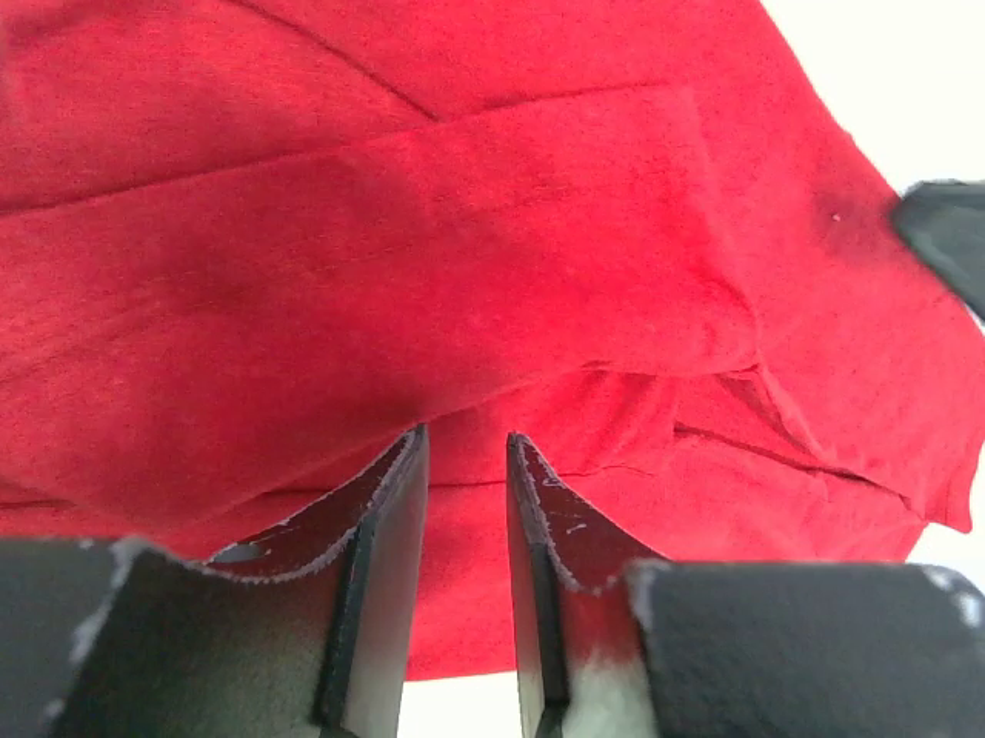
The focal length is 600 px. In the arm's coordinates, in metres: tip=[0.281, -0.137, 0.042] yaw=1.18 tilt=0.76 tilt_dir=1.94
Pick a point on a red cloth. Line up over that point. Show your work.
Red cloth: pixel (305, 229)
Spot straight below the gripper: (433, 418)
Error right in the image ≈ -0.028 m
Error up in the image ≈ 0.051 m
Image right, in the arm's axes = (cos(yaw), sin(yaw)) = (cos(1.18), sin(1.18)) = (0.381, 0.925)
Image up, in the arm's axes = (-sin(yaw), cos(yaw)) = (-0.925, 0.381)
Move = error right × image right + error up × image up = -0.028 × (0.381, 0.925) + 0.051 × (-0.925, 0.381) = (-0.058, -0.006) m
New position = tip + move = (0.281, -0.137) + (-0.058, -0.006) = (0.223, -0.143) m
Length of the move = √((-0.058)² + (-0.006)²) = 0.058 m
Already lined up (within 0.02 m)? 0.058 ≥ 0.02, so no
